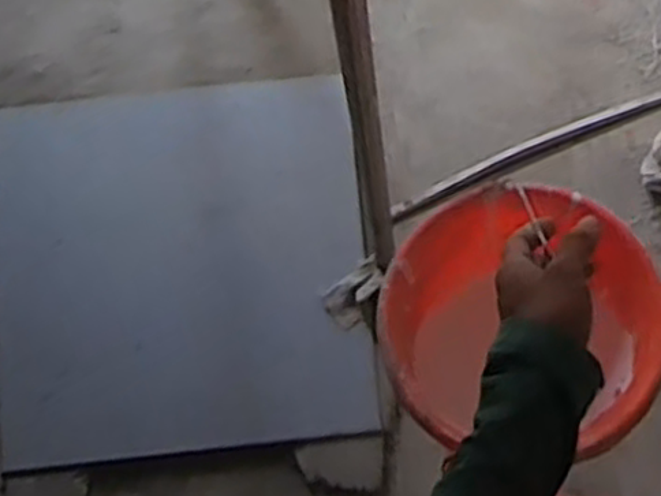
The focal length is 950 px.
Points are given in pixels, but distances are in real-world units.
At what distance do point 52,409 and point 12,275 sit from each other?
0.734 feet

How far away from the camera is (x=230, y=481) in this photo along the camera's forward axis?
4.787ft

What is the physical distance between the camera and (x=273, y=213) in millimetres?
1509

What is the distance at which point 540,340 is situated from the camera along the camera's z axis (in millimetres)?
537

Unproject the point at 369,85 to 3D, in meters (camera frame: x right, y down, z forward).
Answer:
(0.041, -0.172, 1.004)

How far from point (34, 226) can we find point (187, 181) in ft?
0.810

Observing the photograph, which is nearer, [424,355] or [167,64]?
[424,355]

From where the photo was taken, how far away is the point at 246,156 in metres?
1.537

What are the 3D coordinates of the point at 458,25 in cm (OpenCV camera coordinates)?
(21.7, -37.9, 160.5)

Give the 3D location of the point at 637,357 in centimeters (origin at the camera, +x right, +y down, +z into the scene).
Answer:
(26.8, 9.6, 81.1)

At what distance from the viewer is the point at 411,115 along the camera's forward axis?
157.2 centimetres

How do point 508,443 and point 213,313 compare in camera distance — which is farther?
point 213,313

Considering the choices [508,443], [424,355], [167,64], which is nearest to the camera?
[508,443]

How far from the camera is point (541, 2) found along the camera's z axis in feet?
5.301

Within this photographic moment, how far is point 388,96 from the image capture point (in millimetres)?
1567

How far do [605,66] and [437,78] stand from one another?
11.66 inches

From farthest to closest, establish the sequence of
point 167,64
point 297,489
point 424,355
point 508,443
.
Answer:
point 167,64 → point 297,489 → point 424,355 → point 508,443

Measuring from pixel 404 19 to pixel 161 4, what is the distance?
424 mm

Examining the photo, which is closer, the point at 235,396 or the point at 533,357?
the point at 533,357

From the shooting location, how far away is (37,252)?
1.511m

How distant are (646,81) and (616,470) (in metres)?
0.663

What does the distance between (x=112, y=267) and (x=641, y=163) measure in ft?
2.849

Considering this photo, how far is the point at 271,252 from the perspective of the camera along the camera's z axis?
1.502 metres
